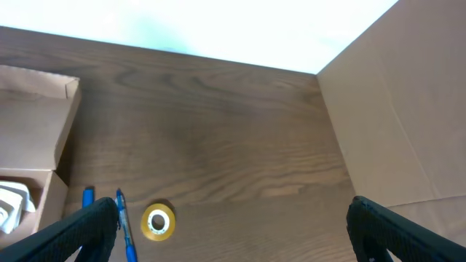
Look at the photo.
Which way should the camera turn, left or right, for the tape roll to leave the frame before whatever is at the centre of the current view does? Answer: right
On which side should I place a label so it sits over the tape roll, left or right? Answer: left
